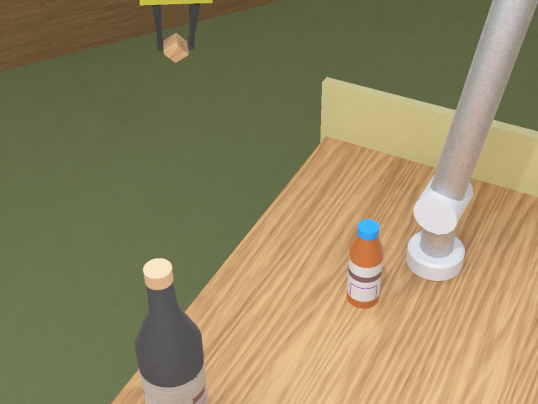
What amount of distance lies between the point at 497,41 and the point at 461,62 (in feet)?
7.717

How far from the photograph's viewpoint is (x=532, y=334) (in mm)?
1156

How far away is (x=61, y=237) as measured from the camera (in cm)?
249.4

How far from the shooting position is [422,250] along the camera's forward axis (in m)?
1.238

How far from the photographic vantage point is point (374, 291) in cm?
118.1

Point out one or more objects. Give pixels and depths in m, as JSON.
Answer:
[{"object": "bottle", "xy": [169, 344], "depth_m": 0.883}]

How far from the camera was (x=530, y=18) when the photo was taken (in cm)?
95.6

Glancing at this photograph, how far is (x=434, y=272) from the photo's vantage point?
48.17 inches

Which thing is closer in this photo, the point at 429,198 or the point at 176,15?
the point at 429,198

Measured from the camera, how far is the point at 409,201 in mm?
1384

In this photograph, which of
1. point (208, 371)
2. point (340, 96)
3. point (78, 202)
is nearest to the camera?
point (208, 371)

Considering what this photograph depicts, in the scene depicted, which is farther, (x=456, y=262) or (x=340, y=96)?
(x=340, y=96)

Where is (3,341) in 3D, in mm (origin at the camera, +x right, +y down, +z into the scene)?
(-714, 374, 2183)

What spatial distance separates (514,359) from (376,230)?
262 millimetres

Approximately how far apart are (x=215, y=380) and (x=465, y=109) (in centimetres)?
49.1

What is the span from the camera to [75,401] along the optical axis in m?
2.029

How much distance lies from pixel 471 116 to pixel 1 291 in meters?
1.677

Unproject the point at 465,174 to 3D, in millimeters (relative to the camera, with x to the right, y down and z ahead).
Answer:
(271, -38, 1119)
